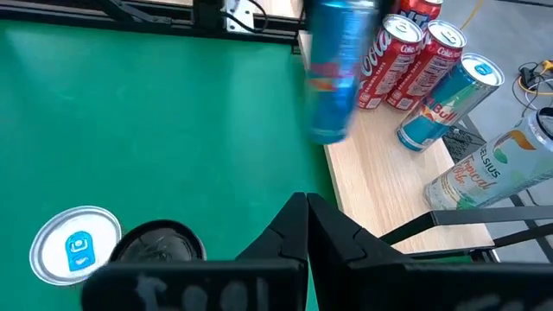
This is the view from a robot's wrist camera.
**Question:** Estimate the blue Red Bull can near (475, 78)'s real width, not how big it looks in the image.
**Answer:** approx. 4.8 cm

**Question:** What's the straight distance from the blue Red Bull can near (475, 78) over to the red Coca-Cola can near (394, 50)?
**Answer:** approx. 9.4 cm

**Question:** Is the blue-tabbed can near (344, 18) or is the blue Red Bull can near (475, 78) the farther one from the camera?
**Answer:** the blue Red Bull can

